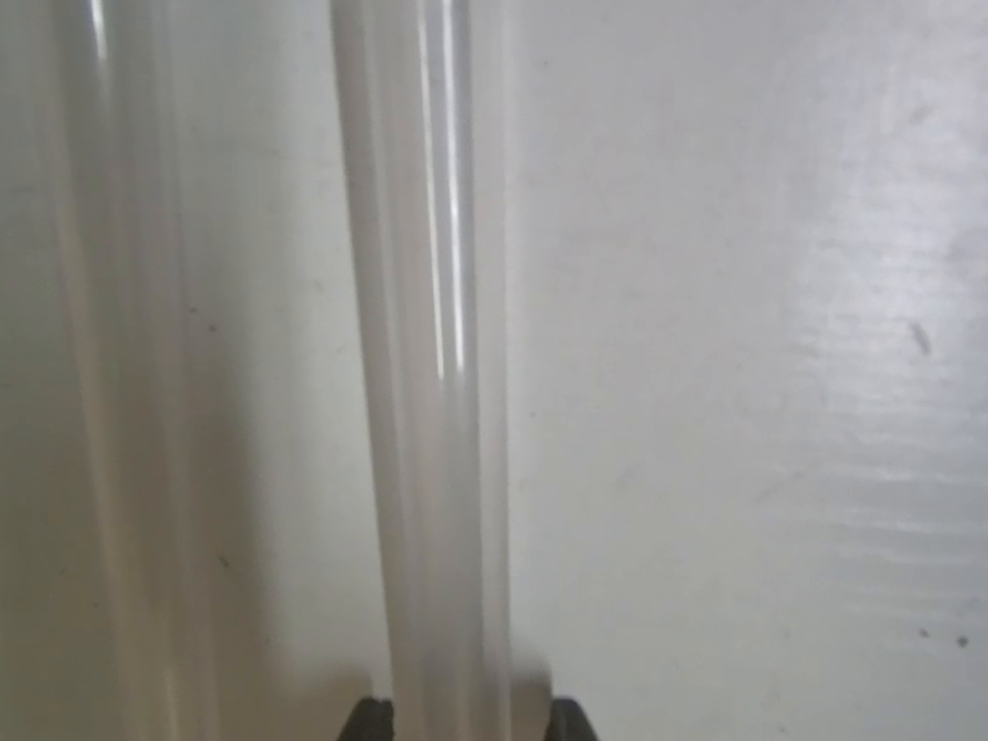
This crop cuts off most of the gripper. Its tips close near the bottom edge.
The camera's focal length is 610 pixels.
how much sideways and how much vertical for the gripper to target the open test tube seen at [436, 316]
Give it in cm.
0.5cm to the left, then 5.8cm up.

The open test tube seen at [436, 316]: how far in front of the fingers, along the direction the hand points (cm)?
1.7cm.

